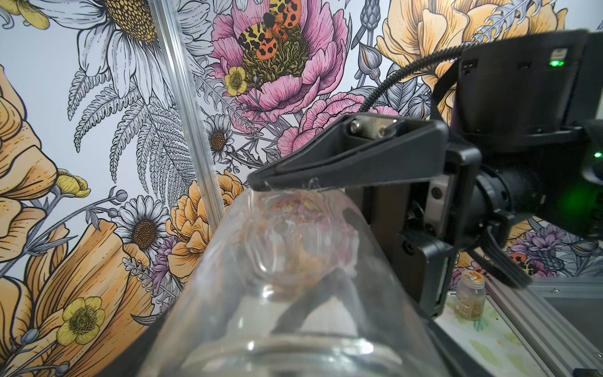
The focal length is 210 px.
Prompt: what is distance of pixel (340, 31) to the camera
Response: roughly 45.3 centimetres

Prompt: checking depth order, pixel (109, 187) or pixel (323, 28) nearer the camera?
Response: pixel (109, 187)

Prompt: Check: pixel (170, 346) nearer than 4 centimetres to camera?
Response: no

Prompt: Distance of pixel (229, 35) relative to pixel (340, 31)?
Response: roughly 25.1 centimetres

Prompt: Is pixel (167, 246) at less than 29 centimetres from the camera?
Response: no

